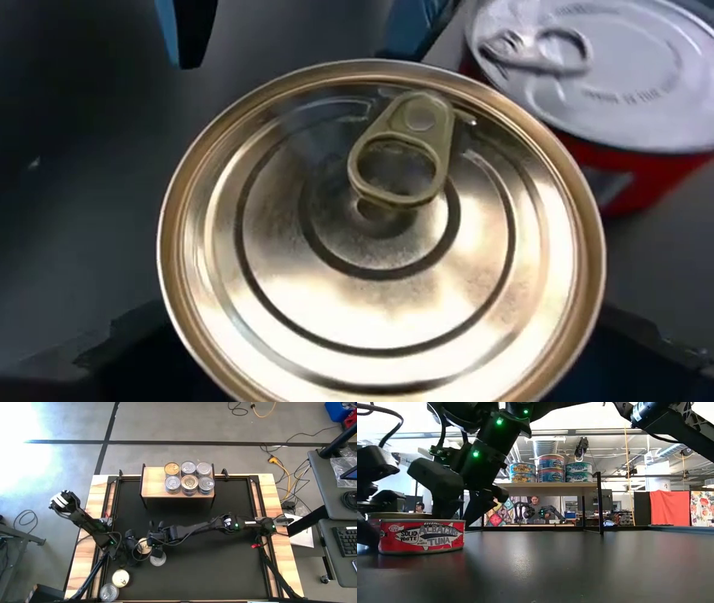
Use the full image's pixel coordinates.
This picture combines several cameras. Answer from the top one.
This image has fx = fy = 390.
Could you estimate how far the gold lid at (382, 247) is from the fingertips of the gripper? Use m. No need to be exact.

0.03

